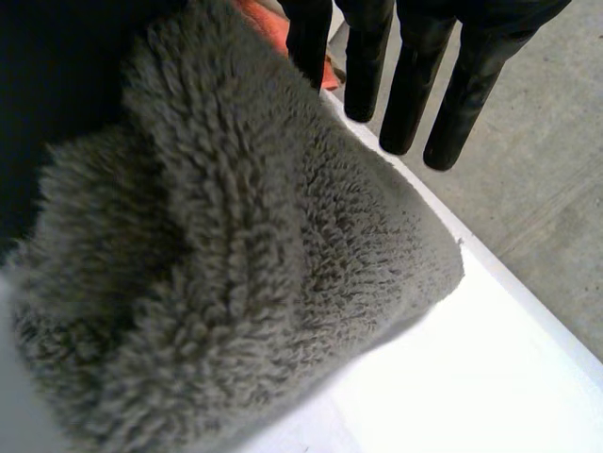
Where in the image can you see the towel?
[236,282]

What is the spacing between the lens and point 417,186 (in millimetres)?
616

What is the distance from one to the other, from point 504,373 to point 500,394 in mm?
30

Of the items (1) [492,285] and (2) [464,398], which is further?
(1) [492,285]

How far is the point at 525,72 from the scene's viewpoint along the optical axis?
58.3 centimetres

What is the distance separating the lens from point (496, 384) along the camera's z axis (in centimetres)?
21.5

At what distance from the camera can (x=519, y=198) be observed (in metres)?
0.574

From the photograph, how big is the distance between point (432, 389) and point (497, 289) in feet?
0.932

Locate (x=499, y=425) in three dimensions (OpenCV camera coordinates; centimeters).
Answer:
(10.0, 10.0, 18.3)

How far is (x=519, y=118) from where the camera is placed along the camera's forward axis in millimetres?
583

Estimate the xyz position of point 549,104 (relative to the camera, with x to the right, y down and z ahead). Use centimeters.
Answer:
(38.2, -18.1, 55.8)

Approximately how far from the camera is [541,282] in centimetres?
54.6

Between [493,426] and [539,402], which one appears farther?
[539,402]

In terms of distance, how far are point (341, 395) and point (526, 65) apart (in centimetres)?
64.9

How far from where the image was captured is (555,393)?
0.883ft

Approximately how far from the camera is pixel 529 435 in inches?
7.69

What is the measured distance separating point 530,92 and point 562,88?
1.62 inches

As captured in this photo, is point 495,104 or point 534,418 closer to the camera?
point 534,418
